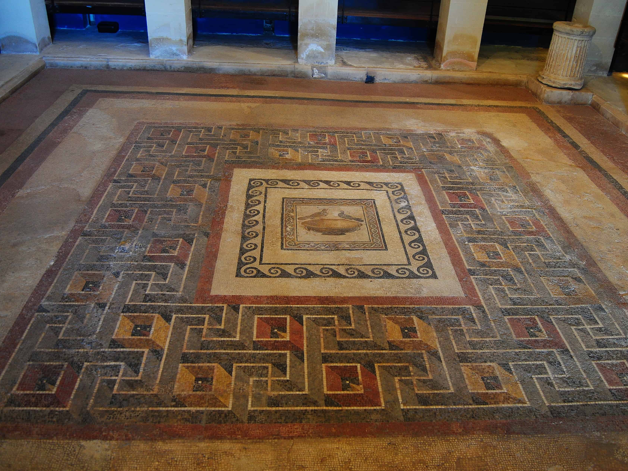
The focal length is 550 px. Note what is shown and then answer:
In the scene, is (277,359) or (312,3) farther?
(312,3)

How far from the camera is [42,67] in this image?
635 centimetres

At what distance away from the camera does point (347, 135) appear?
17.0 feet

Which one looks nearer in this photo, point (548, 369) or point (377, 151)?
point (548, 369)

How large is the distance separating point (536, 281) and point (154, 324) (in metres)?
2.25

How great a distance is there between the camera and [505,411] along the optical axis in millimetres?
2525

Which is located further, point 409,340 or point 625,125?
point 625,125

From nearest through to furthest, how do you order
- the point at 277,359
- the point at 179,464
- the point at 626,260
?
the point at 179,464 → the point at 277,359 → the point at 626,260

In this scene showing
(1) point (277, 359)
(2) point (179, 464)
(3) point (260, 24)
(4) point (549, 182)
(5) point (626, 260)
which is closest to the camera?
(2) point (179, 464)

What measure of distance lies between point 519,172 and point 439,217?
115 cm

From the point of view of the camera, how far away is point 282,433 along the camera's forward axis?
240 centimetres

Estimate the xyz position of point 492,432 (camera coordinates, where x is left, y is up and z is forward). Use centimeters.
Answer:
(-79, -87, 243)

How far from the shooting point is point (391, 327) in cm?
297

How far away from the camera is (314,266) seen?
3.43 metres

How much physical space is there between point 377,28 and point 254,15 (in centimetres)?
186

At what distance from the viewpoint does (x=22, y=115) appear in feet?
17.1

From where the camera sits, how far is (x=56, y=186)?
411cm

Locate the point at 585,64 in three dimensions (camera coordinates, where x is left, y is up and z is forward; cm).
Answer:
(-316, 199, 639)

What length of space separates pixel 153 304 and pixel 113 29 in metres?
5.75

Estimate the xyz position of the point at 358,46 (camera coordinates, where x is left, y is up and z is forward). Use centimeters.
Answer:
(-60, 257, 754)

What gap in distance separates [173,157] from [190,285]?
5.73 feet

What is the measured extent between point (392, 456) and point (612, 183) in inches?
132

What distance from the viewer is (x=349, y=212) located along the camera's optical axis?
3978 mm
